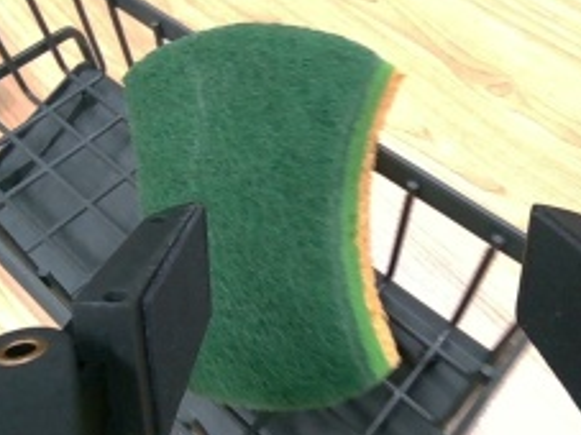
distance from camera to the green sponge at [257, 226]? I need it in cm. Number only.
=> 14.1
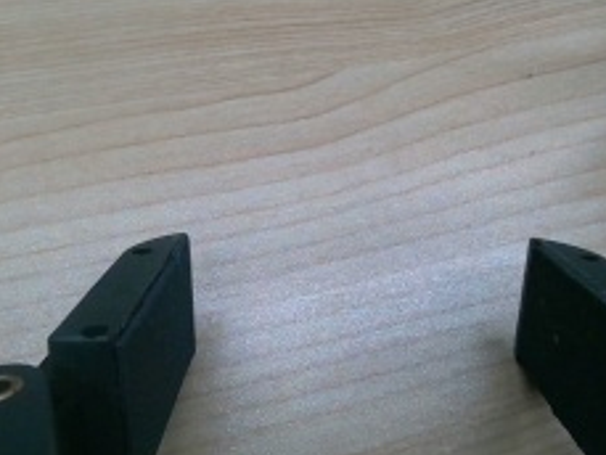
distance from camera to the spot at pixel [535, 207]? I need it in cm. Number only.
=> 12.4
